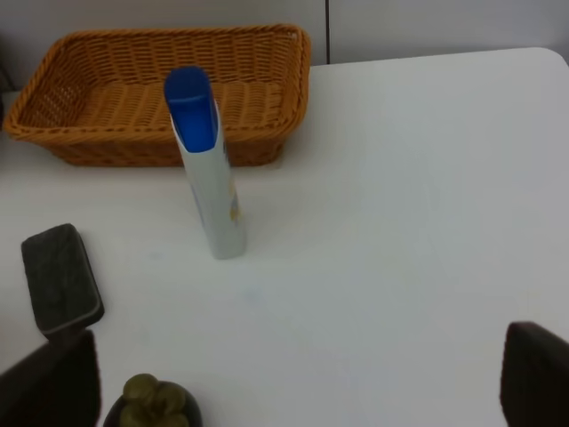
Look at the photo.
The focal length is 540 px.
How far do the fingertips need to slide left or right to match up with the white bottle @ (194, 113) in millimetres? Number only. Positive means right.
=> -55
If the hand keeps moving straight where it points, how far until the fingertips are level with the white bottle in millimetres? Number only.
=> 258
